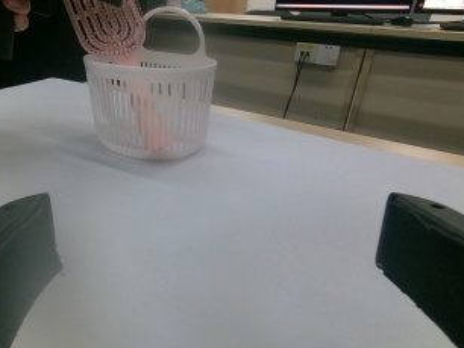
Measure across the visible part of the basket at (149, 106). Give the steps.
Actual size: about 12.6 cm
Opposite edges: (91, 95), (214, 75)
Apparent size = sqrt((214 - 91)^2 + (95 - 75)^2) = 125 px
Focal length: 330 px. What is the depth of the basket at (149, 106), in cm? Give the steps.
Distance = focal length * actual size / apparent size = 330 * 12.6 / 125 = 33.3 cm
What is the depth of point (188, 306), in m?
0.18
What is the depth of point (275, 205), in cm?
27.5
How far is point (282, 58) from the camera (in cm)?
142.8
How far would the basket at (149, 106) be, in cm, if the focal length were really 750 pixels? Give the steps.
Distance = focal length * actual size / apparent size = 750 * 12.6 / 125 = 75.6 cm
